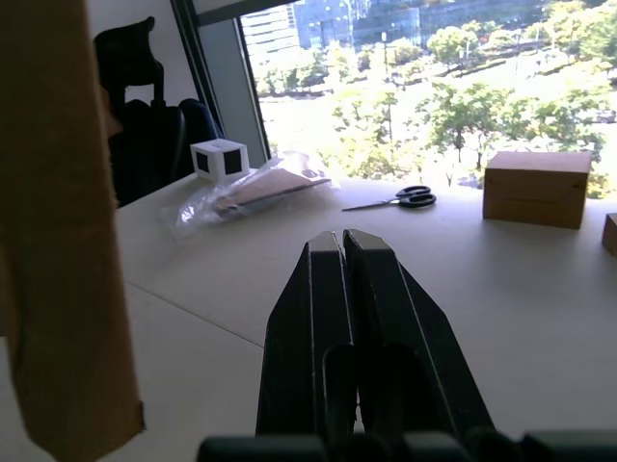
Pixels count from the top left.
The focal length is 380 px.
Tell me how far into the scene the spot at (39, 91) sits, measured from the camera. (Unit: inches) Close to 3 in.
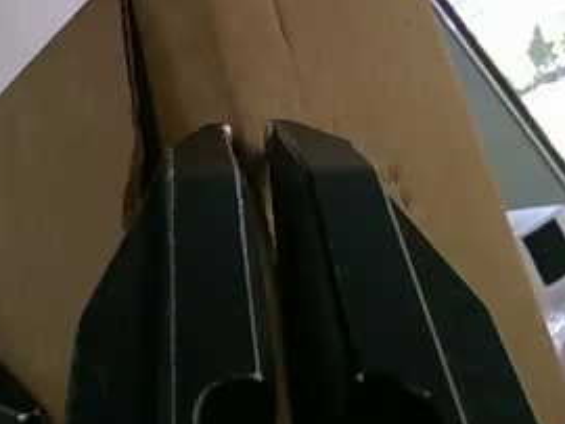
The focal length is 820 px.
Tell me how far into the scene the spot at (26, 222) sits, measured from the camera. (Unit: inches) Close to 6 in.
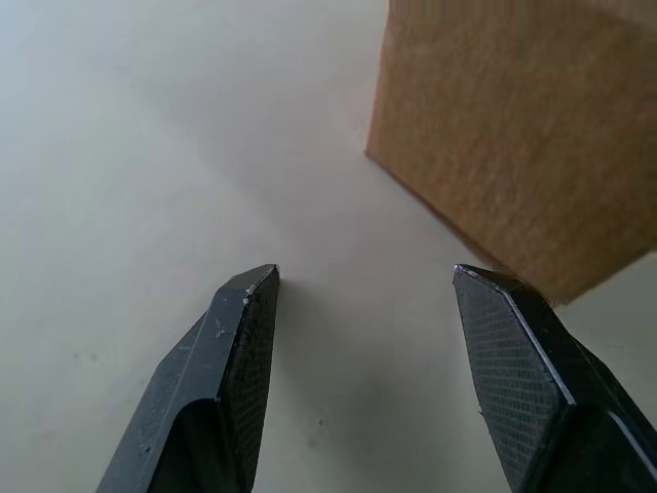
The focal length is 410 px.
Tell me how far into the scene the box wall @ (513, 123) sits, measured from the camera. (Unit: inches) Close to 3 in.
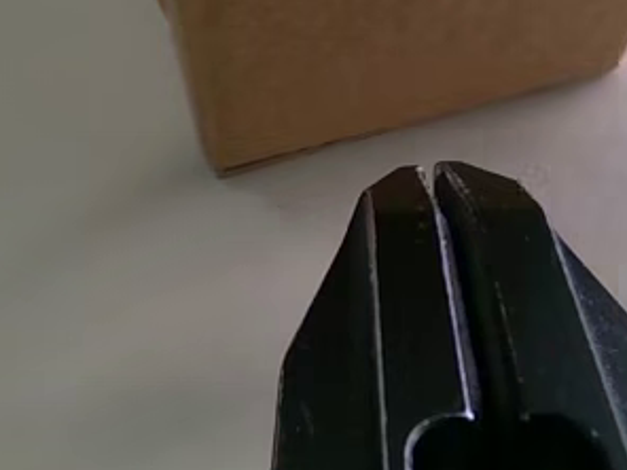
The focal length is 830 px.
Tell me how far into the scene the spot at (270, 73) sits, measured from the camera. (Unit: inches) Close to 4 in.
